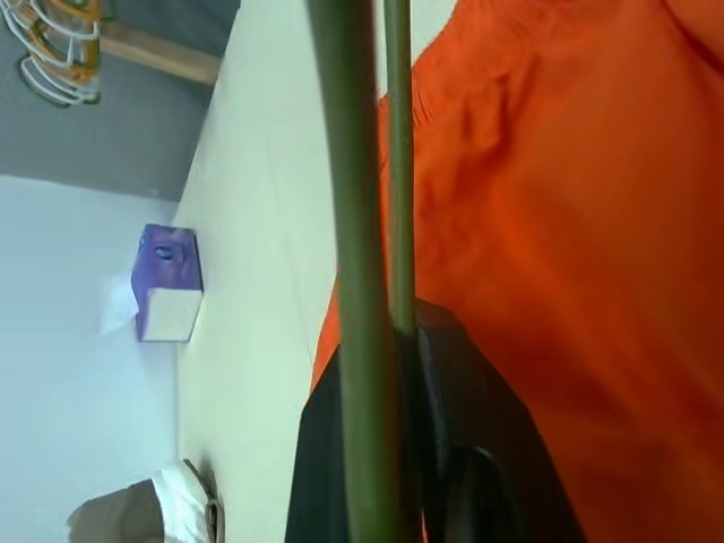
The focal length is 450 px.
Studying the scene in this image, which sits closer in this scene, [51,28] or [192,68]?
[51,28]

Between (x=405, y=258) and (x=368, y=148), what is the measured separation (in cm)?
3.1

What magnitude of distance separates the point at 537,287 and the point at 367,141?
0.08m

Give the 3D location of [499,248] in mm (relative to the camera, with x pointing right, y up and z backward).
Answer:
(40, 8, -130)

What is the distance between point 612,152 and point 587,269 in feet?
0.10

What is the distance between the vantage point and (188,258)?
0.54m

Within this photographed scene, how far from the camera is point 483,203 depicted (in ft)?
0.46

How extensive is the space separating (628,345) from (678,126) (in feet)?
0.16

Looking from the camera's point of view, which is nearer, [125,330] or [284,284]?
[284,284]

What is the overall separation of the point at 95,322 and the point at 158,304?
160mm

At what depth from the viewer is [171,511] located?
37.7cm

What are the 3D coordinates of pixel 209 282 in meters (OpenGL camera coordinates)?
(-0.169, -0.008, -0.507)

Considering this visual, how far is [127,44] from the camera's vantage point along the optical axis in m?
0.54

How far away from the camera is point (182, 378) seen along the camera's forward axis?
59.1 centimetres

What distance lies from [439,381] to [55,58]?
1.771ft

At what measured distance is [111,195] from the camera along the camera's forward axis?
766 millimetres

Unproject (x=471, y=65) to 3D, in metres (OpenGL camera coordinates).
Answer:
(0.038, 0.073, -0.155)

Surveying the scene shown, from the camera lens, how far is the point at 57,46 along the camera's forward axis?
425 millimetres

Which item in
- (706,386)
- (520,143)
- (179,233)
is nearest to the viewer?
(706,386)

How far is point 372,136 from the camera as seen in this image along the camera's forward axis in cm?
6.1

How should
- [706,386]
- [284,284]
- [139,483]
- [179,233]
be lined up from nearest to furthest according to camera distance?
[706,386], [284,284], [139,483], [179,233]

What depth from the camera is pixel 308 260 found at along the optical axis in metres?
0.28

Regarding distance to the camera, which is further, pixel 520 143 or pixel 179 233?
pixel 179 233
